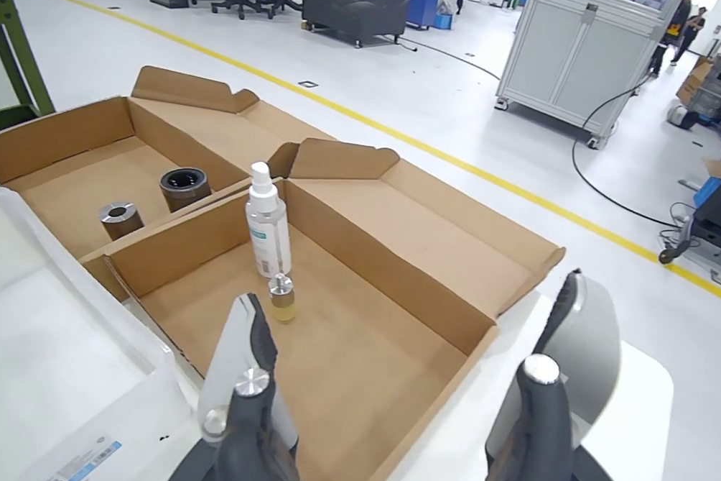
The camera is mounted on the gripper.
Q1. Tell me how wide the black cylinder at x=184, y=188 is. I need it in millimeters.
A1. 50 mm

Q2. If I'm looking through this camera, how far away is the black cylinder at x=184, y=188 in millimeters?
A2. 382 mm

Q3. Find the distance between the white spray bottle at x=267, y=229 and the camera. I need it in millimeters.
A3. 352 mm

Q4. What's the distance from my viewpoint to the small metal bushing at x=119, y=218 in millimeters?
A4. 366 mm

